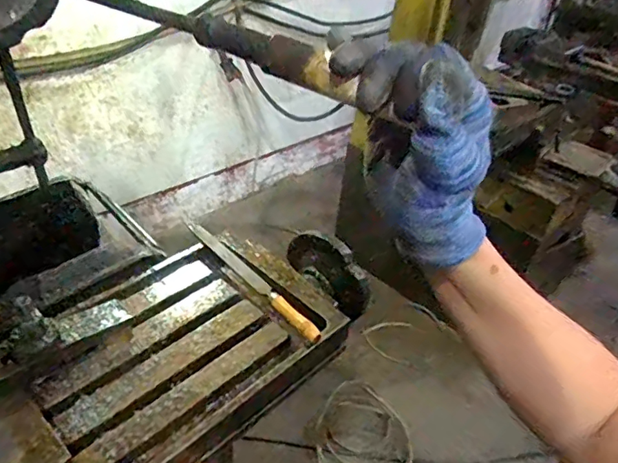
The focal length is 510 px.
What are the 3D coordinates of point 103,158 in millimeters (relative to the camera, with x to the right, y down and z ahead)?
(-738, -262, 1812)

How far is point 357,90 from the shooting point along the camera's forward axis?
278 millimetres

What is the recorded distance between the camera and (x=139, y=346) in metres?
0.57

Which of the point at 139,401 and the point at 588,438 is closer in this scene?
the point at 588,438

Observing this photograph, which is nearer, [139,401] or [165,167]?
[139,401]

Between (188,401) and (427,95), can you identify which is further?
(188,401)

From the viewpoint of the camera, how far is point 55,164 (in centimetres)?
172.0

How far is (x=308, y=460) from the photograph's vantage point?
141.4 cm

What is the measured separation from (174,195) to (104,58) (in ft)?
2.16

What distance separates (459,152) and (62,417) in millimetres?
452

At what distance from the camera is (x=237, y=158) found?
88.20 inches

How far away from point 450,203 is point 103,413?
41.0 cm

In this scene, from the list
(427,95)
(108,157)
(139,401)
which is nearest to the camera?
(427,95)

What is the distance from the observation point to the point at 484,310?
33.8 centimetres

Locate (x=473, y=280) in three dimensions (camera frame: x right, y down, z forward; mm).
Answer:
(104, 31, 325)

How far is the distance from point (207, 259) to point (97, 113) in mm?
1212

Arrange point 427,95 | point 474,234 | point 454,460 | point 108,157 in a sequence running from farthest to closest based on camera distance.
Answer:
point 108,157, point 454,460, point 474,234, point 427,95

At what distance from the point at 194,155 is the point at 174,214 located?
0.27m

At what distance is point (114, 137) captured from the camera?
178.0cm

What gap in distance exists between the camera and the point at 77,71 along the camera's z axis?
1.56 metres

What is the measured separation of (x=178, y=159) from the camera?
6.637ft

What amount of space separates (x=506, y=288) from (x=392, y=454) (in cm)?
127.9

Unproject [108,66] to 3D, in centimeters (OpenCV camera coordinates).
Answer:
(-64.0, -52.5, 161.0)
